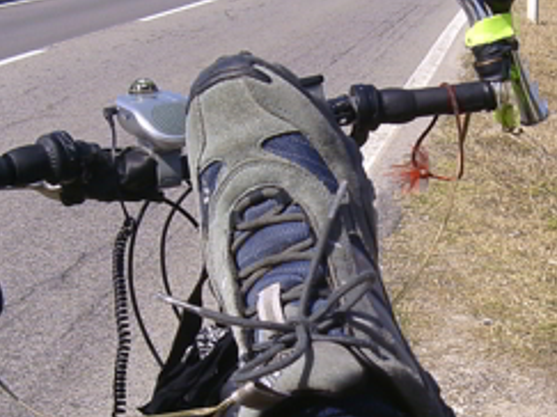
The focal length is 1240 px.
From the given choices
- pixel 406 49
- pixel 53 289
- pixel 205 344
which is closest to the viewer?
pixel 205 344

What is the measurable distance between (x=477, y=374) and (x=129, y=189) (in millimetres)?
2550

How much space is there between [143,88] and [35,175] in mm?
280

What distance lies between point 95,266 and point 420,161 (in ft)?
12.6

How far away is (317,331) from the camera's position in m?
1.25

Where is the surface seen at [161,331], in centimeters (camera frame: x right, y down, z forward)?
(-45, 48, 488)

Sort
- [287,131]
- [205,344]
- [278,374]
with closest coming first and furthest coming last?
1. [278,374]
2. [287,131]
3. [205,344]

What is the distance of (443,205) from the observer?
6173mm

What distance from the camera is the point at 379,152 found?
7.40m

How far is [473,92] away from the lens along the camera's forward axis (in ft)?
6.34

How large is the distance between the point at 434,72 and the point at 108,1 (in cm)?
890

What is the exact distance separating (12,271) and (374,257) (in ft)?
14.6

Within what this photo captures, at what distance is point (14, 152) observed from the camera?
170 cm

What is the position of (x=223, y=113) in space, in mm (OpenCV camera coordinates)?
(-65, -114, 1517)

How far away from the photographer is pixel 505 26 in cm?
190

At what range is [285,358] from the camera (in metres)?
1.22

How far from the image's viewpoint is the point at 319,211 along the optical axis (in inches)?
55.3

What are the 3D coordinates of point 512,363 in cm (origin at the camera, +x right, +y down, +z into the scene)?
(81, 54, 424)

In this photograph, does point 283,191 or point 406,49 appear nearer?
point 283,191

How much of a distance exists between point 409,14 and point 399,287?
38.5ft

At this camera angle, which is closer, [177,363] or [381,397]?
[381,397]

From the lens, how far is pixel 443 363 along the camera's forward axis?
4.25m

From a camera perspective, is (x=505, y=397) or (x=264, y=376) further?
(x=505, y=397)
